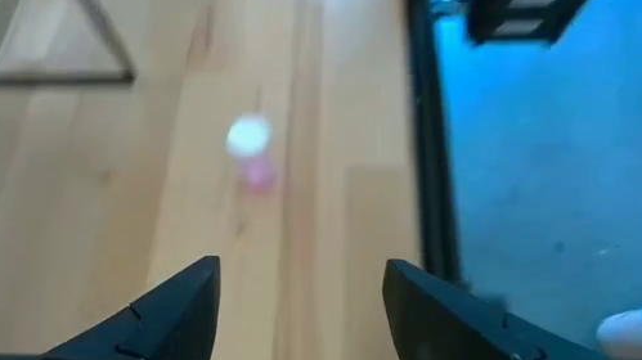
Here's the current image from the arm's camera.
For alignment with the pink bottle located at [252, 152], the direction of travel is left.
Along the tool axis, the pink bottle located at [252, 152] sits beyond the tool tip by 6 in.
